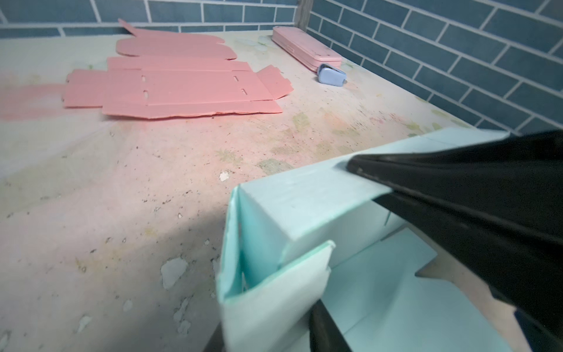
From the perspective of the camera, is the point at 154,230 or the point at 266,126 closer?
the point at 154,230

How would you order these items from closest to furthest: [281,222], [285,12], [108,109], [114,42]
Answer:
1. [281,222]
2. [108,109]
3. [114,42]
4. [285,12]

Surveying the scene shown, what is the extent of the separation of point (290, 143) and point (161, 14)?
436 millimetres

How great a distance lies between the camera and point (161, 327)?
0.13 metres

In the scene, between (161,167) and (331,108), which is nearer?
(161,167)

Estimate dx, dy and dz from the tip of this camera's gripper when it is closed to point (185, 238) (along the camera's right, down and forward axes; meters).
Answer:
(-0.074, -0.014, 0.074)

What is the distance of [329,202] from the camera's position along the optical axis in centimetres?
7.0

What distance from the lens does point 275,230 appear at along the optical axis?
6.1cm

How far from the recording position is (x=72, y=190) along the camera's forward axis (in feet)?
0.58

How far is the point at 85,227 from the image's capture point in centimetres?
15.9

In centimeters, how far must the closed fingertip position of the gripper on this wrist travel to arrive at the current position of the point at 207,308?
7.1

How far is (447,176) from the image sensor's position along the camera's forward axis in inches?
2.51

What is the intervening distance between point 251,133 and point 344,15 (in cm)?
59.7

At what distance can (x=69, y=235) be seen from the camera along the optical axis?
153mm

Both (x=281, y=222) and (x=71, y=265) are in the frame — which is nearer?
(x=281, y=222)

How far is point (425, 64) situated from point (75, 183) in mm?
735

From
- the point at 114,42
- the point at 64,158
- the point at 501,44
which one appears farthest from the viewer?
the point at 501,44

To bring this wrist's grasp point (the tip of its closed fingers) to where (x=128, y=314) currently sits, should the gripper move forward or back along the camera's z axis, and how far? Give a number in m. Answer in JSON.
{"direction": "forward", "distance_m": 0.037}

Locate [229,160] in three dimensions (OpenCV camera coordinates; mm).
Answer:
(-53, -35, 233)

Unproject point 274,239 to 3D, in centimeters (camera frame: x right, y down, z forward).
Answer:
(0.0, 1.4, 6.3)

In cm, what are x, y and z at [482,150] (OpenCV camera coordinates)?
(8.4, -1.6, 8.0)

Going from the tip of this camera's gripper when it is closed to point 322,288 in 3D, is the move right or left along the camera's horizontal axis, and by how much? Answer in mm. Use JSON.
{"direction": "right", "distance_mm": 20}

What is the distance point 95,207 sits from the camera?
17.0 cm

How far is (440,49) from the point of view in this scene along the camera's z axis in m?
0.49

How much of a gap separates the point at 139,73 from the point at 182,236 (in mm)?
286

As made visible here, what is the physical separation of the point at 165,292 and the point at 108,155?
153 millimetres

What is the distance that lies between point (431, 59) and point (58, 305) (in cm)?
76.3
